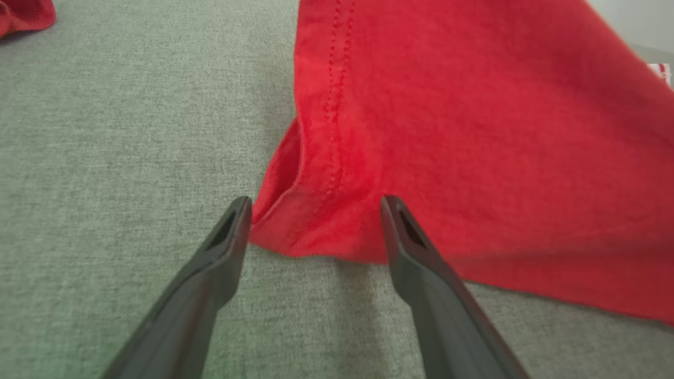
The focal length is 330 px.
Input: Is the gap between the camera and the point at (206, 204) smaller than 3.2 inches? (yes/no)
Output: No.
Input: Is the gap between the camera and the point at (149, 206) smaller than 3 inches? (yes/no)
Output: No.
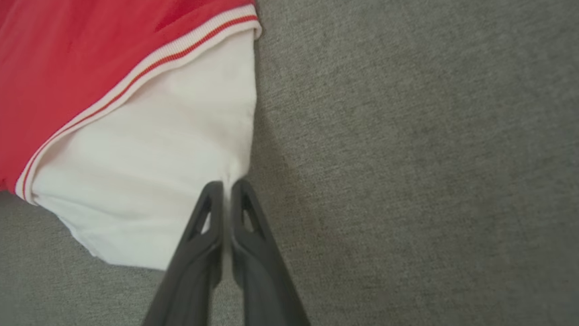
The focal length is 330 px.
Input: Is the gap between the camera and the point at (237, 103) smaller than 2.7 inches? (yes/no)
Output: No.
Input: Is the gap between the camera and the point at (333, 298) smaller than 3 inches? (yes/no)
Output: No.
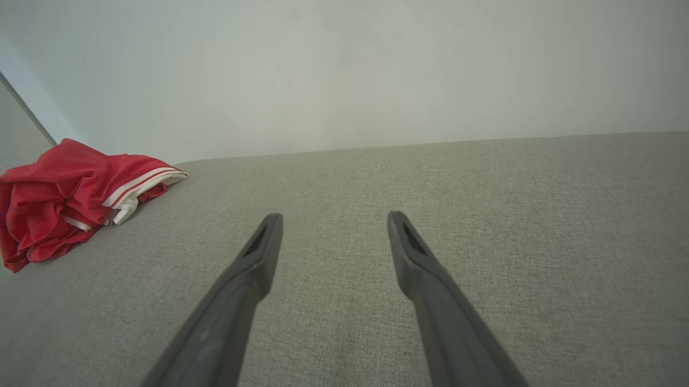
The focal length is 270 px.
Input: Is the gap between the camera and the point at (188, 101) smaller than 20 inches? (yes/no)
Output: No.
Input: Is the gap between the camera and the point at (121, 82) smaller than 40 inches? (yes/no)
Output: Yes.
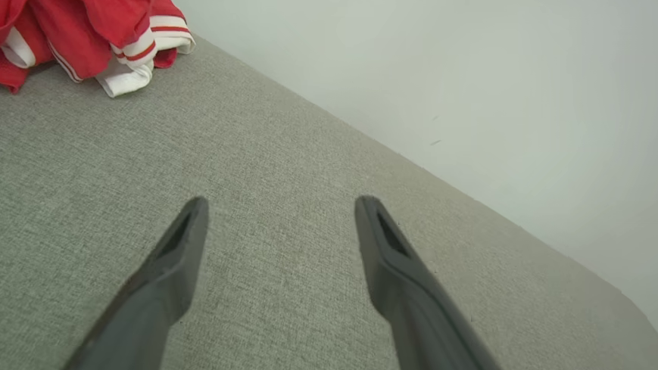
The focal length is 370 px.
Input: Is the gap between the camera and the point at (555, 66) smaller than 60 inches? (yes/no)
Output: Yes.
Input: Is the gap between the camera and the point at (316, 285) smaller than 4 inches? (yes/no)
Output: No.
